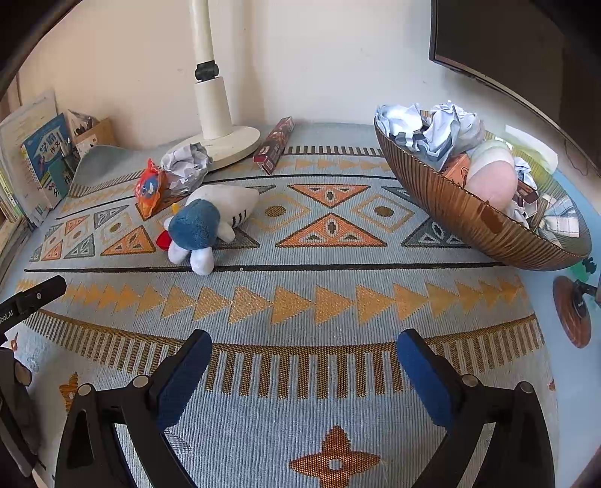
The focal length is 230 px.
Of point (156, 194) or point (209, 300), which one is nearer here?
point (209, 300)

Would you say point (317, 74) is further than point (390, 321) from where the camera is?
Yes

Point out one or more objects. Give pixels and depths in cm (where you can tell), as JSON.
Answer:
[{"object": "red snack packet", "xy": [148, 188], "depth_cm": 20.3}, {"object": "white desk lamp", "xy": [214, 113], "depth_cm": 27.0}, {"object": "white-and-blue plush toy", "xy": [210, 223], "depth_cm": 14.6}, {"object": "dark flat screen", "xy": [526, 41]}, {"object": "brown ribbed bowl", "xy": [470, 222], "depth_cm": 11.5}]

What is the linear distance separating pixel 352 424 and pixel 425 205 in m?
0.154

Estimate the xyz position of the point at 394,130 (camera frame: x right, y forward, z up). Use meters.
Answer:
(0.071, 0.148, 0.106)

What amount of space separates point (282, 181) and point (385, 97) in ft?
0.872

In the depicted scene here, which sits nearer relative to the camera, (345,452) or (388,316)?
(345,452)

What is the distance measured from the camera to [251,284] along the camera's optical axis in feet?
0.507

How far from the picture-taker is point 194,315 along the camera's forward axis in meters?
0.140

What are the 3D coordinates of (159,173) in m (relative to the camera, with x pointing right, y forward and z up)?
(-0.156, 0.201, 0.101)

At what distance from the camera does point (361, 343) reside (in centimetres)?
12.6

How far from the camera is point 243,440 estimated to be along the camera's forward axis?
0.303 feet

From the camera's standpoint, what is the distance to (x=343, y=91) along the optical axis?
0.992ft

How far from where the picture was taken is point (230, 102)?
31.6 cm

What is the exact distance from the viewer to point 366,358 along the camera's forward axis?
12.0 cm

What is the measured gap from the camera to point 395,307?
140 mm

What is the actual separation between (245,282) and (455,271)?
6.34 inches

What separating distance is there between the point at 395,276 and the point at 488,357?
0.302 feet
